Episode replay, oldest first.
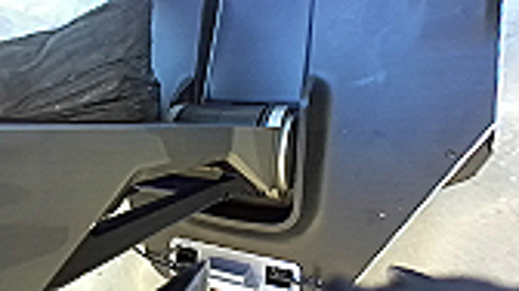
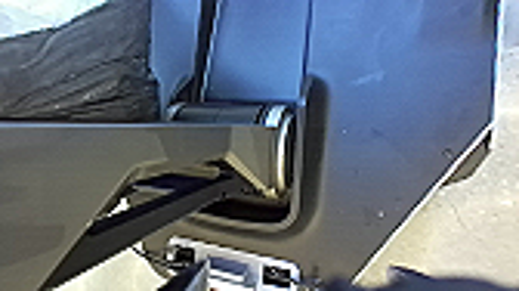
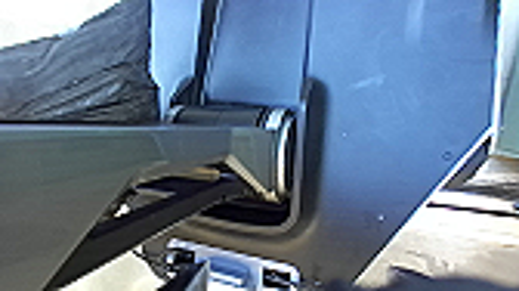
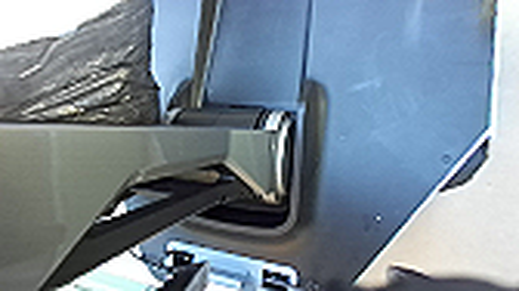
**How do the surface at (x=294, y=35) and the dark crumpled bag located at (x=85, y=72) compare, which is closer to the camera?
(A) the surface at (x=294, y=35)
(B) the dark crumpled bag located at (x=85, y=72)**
B

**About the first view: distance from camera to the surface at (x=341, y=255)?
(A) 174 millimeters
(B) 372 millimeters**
B

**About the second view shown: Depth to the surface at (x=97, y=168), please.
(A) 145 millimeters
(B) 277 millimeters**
A

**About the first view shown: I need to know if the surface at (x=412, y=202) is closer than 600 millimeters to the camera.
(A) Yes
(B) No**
A

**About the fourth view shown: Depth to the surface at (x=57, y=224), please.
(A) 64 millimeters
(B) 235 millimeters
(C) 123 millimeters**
C

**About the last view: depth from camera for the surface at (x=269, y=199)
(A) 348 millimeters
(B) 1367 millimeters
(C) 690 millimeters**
A

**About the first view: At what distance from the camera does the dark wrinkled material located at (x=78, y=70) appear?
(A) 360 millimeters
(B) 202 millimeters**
B

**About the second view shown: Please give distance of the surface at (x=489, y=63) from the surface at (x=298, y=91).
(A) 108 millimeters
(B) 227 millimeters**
B

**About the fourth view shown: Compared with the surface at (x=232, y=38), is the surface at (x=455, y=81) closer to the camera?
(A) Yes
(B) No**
A

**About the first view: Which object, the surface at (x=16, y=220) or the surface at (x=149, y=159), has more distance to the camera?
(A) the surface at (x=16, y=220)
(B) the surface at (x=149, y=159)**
B

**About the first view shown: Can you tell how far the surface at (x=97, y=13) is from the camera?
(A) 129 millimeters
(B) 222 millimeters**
B

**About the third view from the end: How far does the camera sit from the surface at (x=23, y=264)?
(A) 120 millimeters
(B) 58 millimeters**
A

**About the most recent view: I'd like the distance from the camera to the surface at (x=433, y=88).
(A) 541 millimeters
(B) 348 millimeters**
B

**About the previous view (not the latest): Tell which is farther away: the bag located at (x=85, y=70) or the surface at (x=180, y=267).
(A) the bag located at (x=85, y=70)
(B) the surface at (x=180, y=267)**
B

